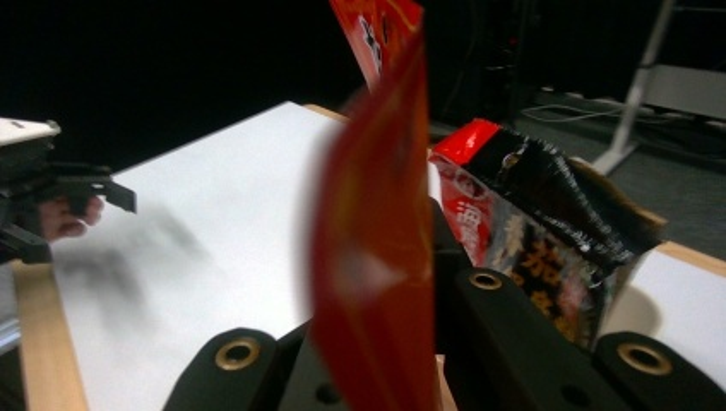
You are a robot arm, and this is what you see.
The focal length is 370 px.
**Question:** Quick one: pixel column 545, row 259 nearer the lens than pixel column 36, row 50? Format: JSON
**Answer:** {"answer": true}

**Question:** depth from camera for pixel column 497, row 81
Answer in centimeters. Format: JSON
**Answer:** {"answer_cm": 180}

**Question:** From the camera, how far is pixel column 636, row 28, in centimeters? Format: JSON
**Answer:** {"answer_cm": 168}

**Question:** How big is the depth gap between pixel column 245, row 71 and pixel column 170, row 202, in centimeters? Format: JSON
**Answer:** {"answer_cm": 81}

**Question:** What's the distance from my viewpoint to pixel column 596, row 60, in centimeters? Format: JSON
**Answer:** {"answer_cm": 186}

